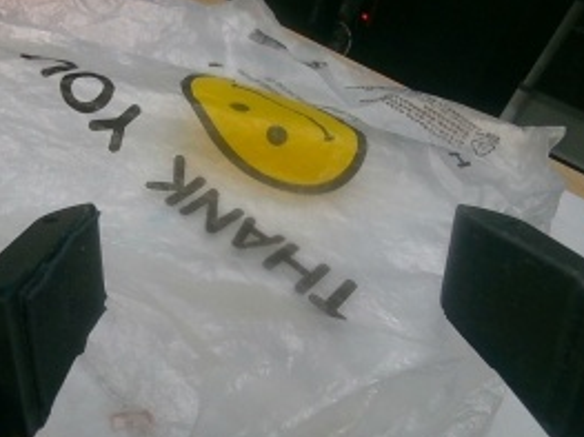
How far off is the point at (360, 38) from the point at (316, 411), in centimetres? The distance is about 202.0 centimetres.
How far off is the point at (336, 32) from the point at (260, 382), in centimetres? The distance is about 190.9 centimetres.
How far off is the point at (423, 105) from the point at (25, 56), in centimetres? The distance is about 29.4 centimetres.
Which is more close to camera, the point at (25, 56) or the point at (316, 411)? The nearer one is the point at (316, 411).
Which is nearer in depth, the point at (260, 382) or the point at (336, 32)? That would be the point at (260, 382).
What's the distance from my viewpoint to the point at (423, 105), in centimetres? That's 37.4 centimetres.
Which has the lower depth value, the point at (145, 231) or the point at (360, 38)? The point at (145, 231) is the nearer one.
